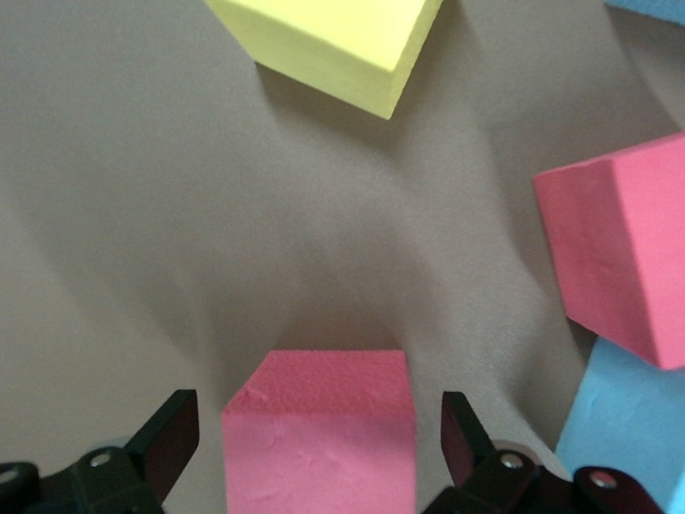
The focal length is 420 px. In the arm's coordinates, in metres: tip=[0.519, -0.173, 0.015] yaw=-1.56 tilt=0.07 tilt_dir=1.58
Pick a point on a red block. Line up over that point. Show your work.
Red block: at (612, 209)
Going straight down, the gripper lands at: (319, 418)
Error right in the picture ≈ 0.091 m
Error up in the picture ≈ 0.079 m
Picture right, in the arm's axes = (cos(yaw), sin(yaw)) = (cos(-1.56), sin(-1.56)) = (0.011, -1.000)
Picture up, in the arm's axes = (-sin(yaw), cos(yaw)) = (1.000, 0.011)
Move = error right × picture right + error up × picture up = 0.091 × (0.011, -1.000) + 0.079 × (1.000, 0.011) = (0.080, -0.090) m
Goal = tip + move = (0.519, -0.173) + (0.080, -0.090) = (0.599, -0.263) m
Length of the move = √(0.080² + (-0.090)²) = 0.120 m
Lined up to begin with (within 0.02 m)? 0.120 ≥ 0.02, so no
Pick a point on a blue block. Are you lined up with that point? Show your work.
Blue block: at (626, 418)
Going straight down, the gripper lands at: (319, 418)
Error right in the picture ≈ 0.111 m
Error up in the picture ≈ 0.006 m
Picture right, in the arm's axes = (cos(yaw), sin(yaw)) = (cos(-1.56), sin(-1.56)) = (0.011, -1.000)
Picture up, in the arm's axes = (-sin(yaw), cos(yaw)) = (1.000, 0.011)
Move = error right × picture right + error up × picture up = 0.111 × (0.011, -1.000) + 0.006 × (1.000, 0.011) = (0.007, -0.111) m
Goal = tip + move = (0.519, -0.173) + (0.007, -0.111) = (0.526, -0.284) m
Length of the move = √(0.007² + (-0.111)²) = 0.111 m
Lined up (within 0.02 m)? 0.111 ≥ 0.02, so no
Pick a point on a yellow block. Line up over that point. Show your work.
Yellow block: at (353, 48)
Going straight down, the gripper lands at: (319, 418)
Error right in the picture ≈ 0.018 m
Error up in the picture ≈ 0.124 m
Picture right, in the arm's axes = (cos(yaw), sin(yaw)) = (cos(-1.56), sin(-1.56)) = (0.011, -1.000)
Picture up, in the arm's axes = (-sin(yaw), cos(yaw)) = (1.000, 0.011)
Move = error right × picture right + error up × picture up = 0.018 × (0.011, -1.000) + 0.124 × (1.000, 0.011) = (0.124, -0.017) m
Goal = tip + move = (0.519, -0.173) + (0.124, -0.017) = (0.643, -0.190) m
Length of the move = √(0.124² + (-0.017)²) = 0.125 m
Lined up to begin with (within 0.02 m)? 0.125 ≥ 0.02, so no
